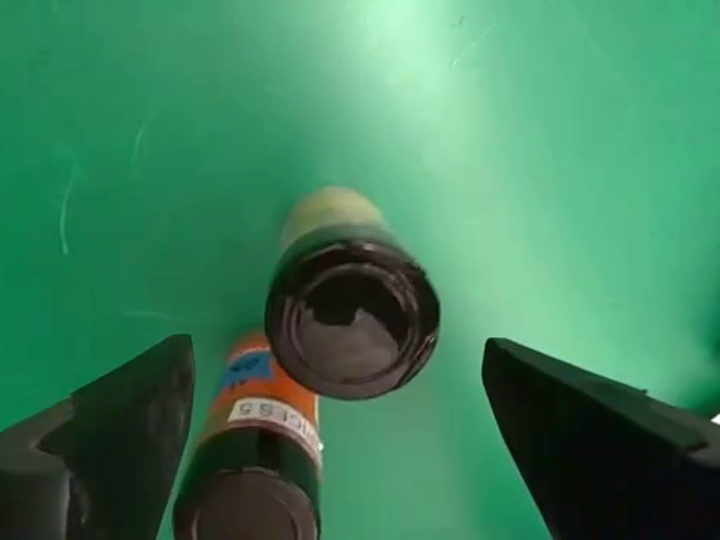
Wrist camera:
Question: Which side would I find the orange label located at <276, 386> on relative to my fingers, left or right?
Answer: left

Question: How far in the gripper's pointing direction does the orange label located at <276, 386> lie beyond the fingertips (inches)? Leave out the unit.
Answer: 2.0

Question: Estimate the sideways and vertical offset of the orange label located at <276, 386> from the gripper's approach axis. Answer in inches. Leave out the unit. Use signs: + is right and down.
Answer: (-0.7, 1.6)

